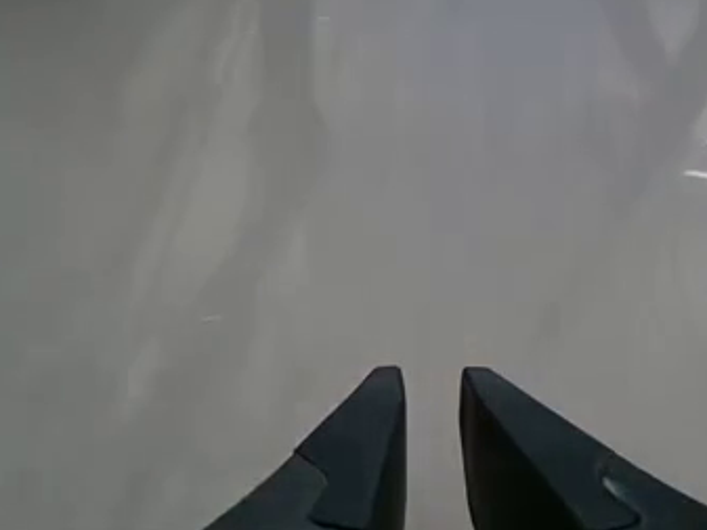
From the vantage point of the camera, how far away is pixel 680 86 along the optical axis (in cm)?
24.2

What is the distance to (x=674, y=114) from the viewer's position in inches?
9.10

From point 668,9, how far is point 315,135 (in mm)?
168

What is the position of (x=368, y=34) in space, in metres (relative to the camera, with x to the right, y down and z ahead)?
(0.005, -0.082, 0.243)

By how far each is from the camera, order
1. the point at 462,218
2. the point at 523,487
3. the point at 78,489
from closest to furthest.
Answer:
the point at 523,487 → the point at 78,489 → the point at 462,218

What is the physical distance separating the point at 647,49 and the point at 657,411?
6.22 inches

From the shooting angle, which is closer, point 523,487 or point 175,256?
point 523,487

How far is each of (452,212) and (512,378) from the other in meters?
0.054

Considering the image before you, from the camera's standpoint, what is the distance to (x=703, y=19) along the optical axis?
0.272 metres

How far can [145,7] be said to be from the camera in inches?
9.36

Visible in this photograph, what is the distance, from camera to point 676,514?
60mm

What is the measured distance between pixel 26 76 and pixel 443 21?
0.143 meters

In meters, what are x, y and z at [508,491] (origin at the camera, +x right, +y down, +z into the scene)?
(0.018, 0.027, 0.079)

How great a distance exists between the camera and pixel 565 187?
20.2 centimetres

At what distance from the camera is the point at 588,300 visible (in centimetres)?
17.5

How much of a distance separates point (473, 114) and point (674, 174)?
0.066 m

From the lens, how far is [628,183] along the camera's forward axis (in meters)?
0.207

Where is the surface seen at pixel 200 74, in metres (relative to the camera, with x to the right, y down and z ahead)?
(-0.049, -0.061, 0.219)

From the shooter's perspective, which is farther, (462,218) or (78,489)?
(462,218)

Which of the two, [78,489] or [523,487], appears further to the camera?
[78,489]

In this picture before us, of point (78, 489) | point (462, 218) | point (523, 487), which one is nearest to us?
point (523, 487)

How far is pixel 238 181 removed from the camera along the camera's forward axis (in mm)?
190

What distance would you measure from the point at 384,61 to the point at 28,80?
0.370ft
